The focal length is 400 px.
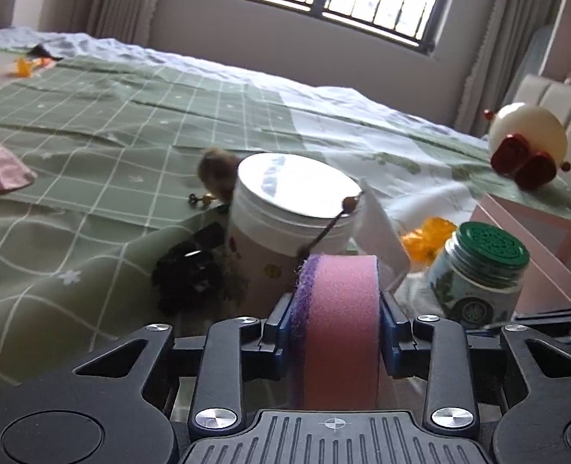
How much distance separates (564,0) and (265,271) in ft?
5.328

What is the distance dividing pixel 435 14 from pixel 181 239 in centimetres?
222.9

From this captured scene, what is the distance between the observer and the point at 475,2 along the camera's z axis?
5.879 ft

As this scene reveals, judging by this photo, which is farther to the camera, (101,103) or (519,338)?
(101,103)

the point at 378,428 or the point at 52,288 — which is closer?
the point at 378,428

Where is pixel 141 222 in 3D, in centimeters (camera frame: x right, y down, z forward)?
(-11.5, -0.7, 30.8)

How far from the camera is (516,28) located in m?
1.711

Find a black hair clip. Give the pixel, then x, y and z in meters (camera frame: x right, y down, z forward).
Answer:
[193,275], at (-0.058, 0.027, 0.249)

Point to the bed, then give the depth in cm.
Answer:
[64, 226], 26.7 cm

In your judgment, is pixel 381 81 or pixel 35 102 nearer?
pixel 35 102

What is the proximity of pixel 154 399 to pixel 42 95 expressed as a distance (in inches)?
24.91

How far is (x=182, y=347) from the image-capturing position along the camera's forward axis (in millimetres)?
95

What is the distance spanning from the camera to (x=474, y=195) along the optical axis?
0.647 meters

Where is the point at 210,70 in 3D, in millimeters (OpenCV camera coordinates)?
(-219, -445, 1048)

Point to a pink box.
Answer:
[547, 248]

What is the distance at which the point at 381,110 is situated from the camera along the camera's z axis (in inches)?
46.69

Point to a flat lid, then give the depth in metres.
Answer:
[295, 205], 0.205 metres

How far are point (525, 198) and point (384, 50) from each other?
5.104 feet

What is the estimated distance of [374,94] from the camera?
6.832 ft

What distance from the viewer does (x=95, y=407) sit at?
2.47 inches

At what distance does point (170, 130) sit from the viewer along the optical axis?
1.693 feet
